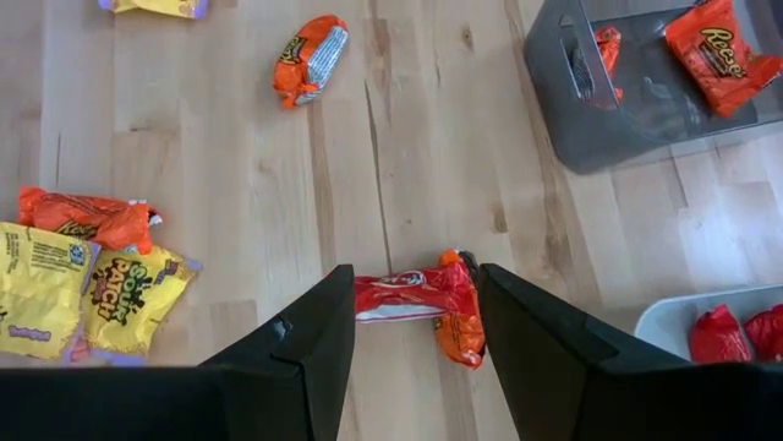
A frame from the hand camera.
Prompt: how far left right up down to get on the red candy packet at pixel column 718, row 347
No need to be exact.
Response: Getting the TCP in line with the red candy packet at pixel column 718, row 347 takes 8 inches right and 5 inches down.

Prompt: Need to align with the white bin at pixel column 667, row 320: what's my horizontal and vertical correction? No need to be exact.
Response: To center the white bin at pixel column 667, row 320 on the tool axis, the gripper moves 7 inches right and 4 inches down.

Prompt: What lateral offset do the fingertips have to make up to be aligned with the yellow packet at pixel column 47, row 259? No need to be exact.
Response: Compared with the fingertips, the yellow packet at pixel column 47, row 259 sits off to the side by 8 inches left.

